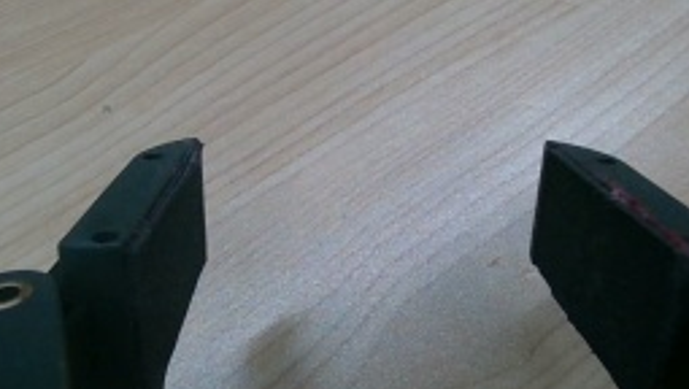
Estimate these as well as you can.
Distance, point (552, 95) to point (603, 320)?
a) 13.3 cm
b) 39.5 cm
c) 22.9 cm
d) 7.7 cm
d) 7.7 cm
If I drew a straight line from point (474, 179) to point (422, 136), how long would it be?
1.7 cm
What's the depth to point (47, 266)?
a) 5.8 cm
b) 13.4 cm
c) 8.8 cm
b) 13.4 cm
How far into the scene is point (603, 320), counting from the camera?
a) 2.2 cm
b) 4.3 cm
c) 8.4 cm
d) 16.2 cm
c) 8.4 cm
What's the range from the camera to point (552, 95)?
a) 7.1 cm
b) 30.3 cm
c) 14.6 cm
c) 14.6 cm
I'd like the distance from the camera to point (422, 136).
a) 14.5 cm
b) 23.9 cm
a) 14.5 cm
